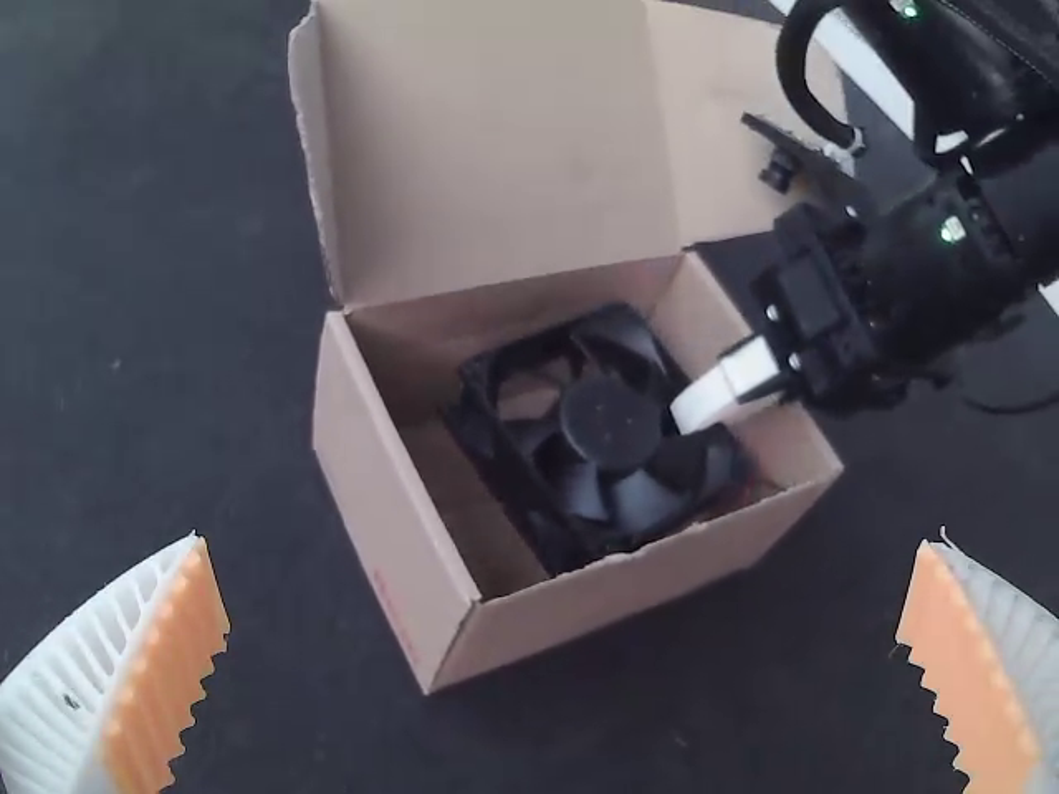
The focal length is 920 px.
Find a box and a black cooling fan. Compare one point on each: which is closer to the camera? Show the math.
Box: pixel (432, 548), depth ≈ 28.7 cm
Black cooling fan: pixel (594, 434), depth ≈ 35.1 cm
Comparison: 28.7 < 35.1
Answer: box
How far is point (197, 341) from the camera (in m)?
0.41
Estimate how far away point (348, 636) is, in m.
0.35
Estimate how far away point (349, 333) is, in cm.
32.2
